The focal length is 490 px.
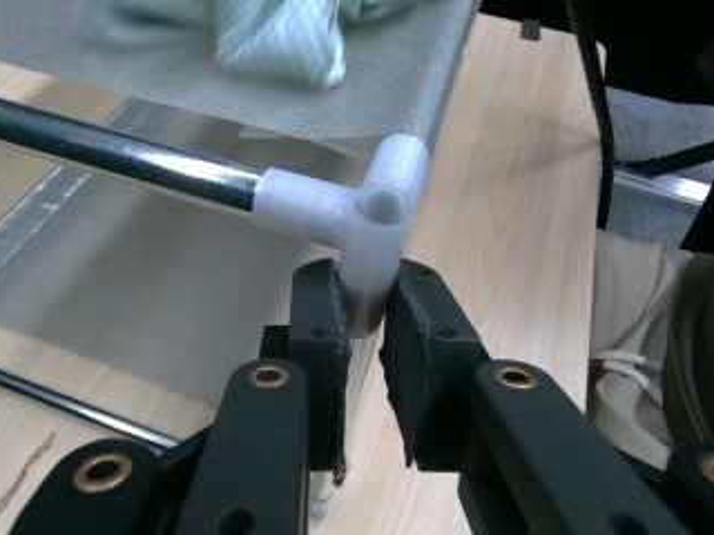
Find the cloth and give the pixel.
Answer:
[280, 36]

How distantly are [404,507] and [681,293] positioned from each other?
33.2 centimetres

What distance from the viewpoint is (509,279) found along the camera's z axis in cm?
34.4

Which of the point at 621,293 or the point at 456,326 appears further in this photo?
the point at 621,293

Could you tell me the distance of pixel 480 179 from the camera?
405 millimetres

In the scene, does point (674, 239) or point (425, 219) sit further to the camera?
point (674, 239)

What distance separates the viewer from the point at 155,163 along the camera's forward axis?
0.304 feet

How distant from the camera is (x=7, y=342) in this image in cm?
27.2

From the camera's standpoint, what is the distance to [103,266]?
312mm

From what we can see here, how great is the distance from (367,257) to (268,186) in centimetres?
2.3

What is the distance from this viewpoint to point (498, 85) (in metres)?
0.49

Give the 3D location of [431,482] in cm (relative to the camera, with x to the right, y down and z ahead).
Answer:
(3.8, 11.2, 25.4)

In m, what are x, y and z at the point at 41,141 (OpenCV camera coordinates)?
(-0.065, -0.026, 0.094)

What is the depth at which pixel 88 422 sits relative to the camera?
0.820 feet

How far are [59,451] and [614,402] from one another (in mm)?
377

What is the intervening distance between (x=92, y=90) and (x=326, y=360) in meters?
0.46

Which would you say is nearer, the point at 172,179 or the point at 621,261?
the point at 172,179

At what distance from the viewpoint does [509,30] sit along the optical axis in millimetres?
572
